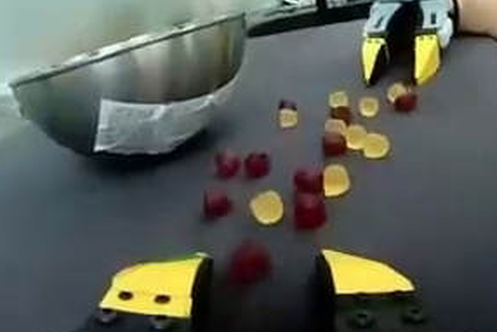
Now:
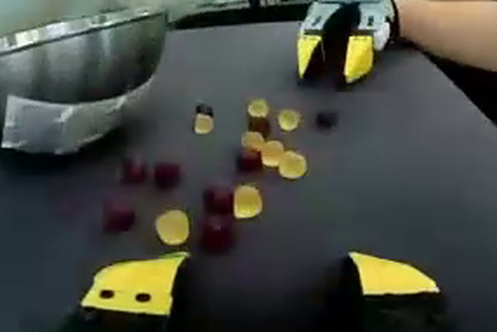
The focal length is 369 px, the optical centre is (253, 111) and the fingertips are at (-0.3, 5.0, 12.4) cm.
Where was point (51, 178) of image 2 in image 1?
[144, 176]
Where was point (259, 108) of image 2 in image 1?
[340, 99]
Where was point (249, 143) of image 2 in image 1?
[333, 129]
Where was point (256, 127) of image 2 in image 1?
[338, 116]
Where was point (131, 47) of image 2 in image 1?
[213, 48]
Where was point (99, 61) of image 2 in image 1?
[185, 63]
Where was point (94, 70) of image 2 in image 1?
[181, 71]
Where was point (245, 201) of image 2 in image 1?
[334, 181]
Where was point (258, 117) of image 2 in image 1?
[338, 107]
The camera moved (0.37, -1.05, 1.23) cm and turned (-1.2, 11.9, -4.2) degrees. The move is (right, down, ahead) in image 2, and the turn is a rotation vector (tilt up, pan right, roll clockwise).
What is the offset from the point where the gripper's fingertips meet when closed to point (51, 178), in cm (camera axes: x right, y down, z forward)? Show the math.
Same point in image 1: (144, 176)
Lens distortion: too large to triangulate
Estimated depth: about 22.3 cm
Right of the camera: about -13.9 cm
Down from the camera: about 4.6 cm
From the fingertips = (right, down, depth) - fingertips = (-13.9, 4.6, 22.3) - (-0.3, 5.0, 12.4) = (-13.6, -0.4, 9.9) cm
Between the fingers? no
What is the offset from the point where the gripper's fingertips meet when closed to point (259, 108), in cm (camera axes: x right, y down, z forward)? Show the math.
Same point in image 1: (340, 99)
Lens distortion: small
With the camera's turn undone = (340, 99) rotated by (1.2, -11.9, 4.2) degrees = (263, 95)
Disparity in y = 95 - 108 = -13 px
Pixels from centre = 95 - 111 = -16 px
Depth = (focal length * move down - pixels from centre * move ahead) / disparity = (369 * (-1.05) - (-16) * 1.23) / (-13) = (-387.45 - (-19.68)) / (-13) = -367.77 / (-13) = 28.3 cm
Right of the camera = (x - centre x) * depth / focal length = (259 - 253) * 28.3 / 369 = 0.5 cm
Down from the camera = (y - centre y) * depth / focal length = (108 - 111) * 28.3 / 369 = -0.2 cm
From the fingertips = (right, down, depth) - fingertips = (0.5, -0.2, 28.3) - (-0.3, 5.0, 12.4) = (0.8, -5.2, 15.9) cm
Between the fingers? no
